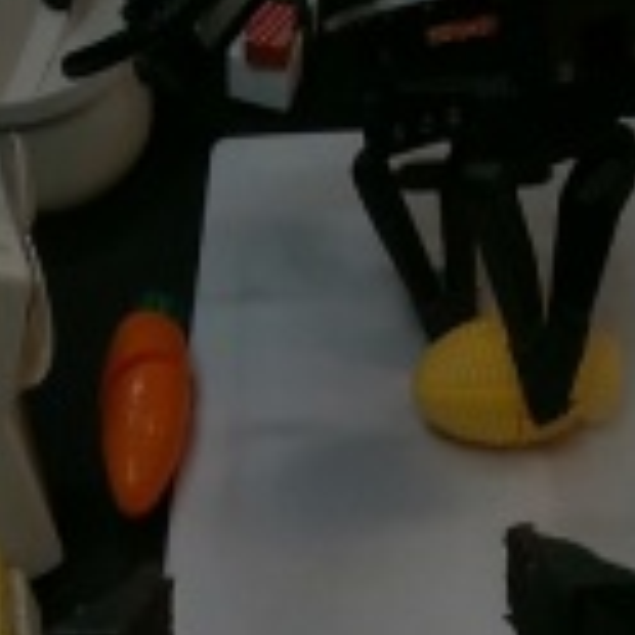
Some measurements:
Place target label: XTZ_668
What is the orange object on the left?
It is a toy carrot with a green top.

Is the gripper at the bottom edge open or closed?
The gripper is open, with its two fingers well apart.

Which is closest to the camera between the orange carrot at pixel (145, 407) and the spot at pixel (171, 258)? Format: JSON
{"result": "orange carrot at pixel (145, 407)"}

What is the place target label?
The place target label is XTZ_668.

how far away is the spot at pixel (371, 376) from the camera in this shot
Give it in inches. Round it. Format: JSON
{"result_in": 15}

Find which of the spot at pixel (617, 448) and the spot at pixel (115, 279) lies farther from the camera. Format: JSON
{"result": "spot at pixel (115, 279)"}

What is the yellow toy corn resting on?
A pale, whitish board

